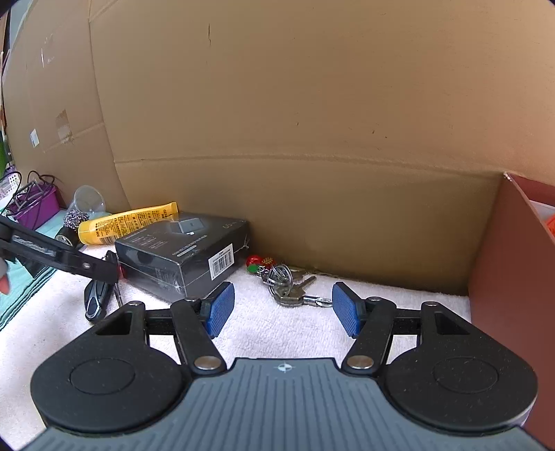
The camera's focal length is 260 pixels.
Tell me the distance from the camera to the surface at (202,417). Approximately 1.5 in
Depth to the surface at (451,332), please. Approximately 2.7 in
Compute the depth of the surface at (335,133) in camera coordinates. Approximately 7.0 in
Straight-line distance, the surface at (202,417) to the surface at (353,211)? Approximately 7.4 in
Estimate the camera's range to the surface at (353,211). Approximately 8.1 in
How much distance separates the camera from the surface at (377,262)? Approximately 8.7 in
